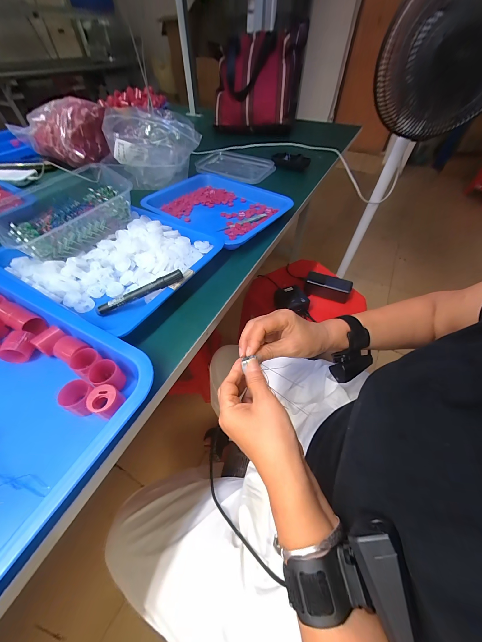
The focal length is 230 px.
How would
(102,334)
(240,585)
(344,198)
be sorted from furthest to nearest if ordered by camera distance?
(344,198) > (240,585) > (102,334)

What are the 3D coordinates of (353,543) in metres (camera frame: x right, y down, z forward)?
(0.084, 0.167, 0.174)

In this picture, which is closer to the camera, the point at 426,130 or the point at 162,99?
the point at 426,130

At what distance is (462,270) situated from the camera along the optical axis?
1704mm

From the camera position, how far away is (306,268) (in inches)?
30.09

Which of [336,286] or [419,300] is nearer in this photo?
[419,300]

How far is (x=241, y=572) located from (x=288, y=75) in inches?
44.75

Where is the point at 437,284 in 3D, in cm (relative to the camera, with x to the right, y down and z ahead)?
(140.7, -26.4, 165.7)

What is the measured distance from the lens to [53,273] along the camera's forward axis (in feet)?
1.162

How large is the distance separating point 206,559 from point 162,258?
1.517ft

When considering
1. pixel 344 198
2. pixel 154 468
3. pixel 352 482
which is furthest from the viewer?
pixel 344 198

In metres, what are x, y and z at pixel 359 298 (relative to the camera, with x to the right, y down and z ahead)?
(0.364, -0.069, 0.709)

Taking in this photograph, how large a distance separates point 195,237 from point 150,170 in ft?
0.945

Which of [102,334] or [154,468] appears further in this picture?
[154,468]

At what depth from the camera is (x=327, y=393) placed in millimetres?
459

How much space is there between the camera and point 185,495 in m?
0.427

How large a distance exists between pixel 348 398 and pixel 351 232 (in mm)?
1896

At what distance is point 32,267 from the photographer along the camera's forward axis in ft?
1.208

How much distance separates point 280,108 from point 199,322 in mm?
906

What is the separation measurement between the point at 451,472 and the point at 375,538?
0.264 feet

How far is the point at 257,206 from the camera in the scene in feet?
1.749

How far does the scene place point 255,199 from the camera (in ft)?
1.777

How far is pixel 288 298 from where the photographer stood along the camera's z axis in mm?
643
